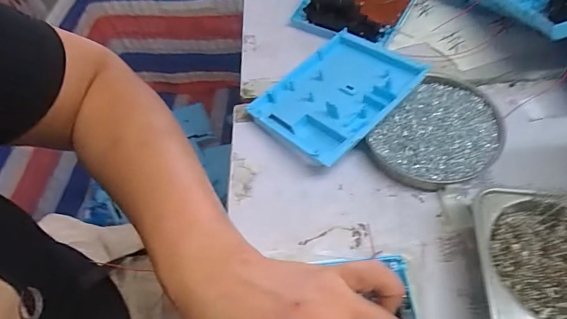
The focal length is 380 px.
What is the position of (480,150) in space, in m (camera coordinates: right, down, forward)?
(0.190, -0.009, 0.355)

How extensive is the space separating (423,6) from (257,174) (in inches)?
13.09

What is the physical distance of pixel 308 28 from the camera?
0.486 meters

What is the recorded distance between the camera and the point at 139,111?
306 millimetres

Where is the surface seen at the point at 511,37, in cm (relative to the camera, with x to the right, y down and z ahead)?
(27.8, -14.9, 44.8)

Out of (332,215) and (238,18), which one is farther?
(238,18)

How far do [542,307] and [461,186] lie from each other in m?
0.121

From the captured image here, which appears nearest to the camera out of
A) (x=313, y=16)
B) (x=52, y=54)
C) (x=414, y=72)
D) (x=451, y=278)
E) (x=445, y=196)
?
(x=52, y=54)

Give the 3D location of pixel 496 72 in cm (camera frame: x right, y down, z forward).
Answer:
(24.7, -10.0, 42.6)

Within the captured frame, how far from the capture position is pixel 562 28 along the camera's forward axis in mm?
342

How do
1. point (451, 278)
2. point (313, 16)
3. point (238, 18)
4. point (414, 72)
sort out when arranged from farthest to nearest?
point (238, 18)
point (313, 16)
point (414, 72)
point (451, 278)

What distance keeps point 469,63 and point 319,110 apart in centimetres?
19.3

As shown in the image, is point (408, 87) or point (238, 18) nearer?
point (408, 87)

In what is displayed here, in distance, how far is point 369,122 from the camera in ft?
1.206

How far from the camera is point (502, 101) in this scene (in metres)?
0.412

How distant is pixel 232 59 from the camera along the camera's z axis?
126.2 cm

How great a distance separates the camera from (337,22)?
465 mm

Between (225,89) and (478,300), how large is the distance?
120.1cm

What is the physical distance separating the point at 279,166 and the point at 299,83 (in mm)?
106

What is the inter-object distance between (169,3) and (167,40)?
0.124m

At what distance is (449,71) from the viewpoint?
435mm

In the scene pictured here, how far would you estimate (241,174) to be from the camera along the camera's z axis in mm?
392

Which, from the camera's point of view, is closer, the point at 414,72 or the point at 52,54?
the point at 52,54
